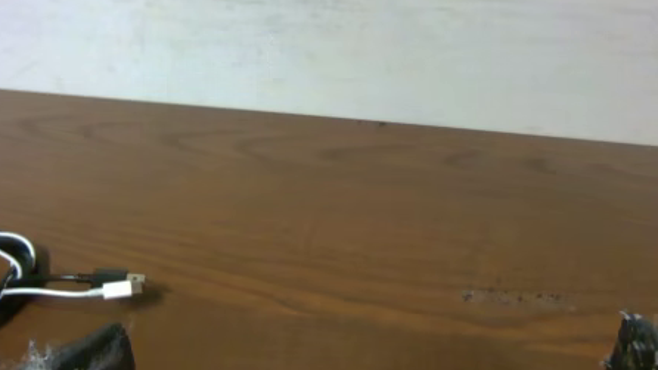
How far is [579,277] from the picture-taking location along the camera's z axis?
0.353 m

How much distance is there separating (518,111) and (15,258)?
524 mm

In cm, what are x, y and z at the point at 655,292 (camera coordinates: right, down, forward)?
(24.4, 8.0, 33.6)

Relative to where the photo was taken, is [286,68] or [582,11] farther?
[286,68]

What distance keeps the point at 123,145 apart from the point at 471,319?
17.19 inches

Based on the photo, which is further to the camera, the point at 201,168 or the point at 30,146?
the point at 30,146

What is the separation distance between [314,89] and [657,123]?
413 millimetres

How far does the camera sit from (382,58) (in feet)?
1.884

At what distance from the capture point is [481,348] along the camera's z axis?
29.8 cm

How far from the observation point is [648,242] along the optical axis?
38.7 cm

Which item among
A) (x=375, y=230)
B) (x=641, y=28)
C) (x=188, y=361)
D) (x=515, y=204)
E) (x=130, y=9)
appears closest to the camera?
(x=188, y=361)

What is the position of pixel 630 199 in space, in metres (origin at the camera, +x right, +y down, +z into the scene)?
(0.296, 0.014, 0.447)

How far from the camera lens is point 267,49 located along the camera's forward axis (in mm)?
604

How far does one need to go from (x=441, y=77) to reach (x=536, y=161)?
0.488ft

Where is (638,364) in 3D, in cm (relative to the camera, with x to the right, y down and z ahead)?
(5.7, 3.3, 8.2)

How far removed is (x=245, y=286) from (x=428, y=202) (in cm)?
19.1

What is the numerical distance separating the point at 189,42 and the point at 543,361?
54.3 centimetres

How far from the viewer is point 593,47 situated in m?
0.512

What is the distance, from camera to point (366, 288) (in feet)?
1.150

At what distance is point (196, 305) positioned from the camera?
34.0cm

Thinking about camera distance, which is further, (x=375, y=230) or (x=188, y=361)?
(x=375, y=230)

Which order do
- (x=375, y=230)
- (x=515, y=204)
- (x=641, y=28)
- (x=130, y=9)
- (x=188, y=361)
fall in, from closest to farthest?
(x=188, y=361) → (x=375, y=230) → (x=515, y=204) → (x=641, y=28) → (x=130, y=9)

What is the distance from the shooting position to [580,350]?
293 millimetres
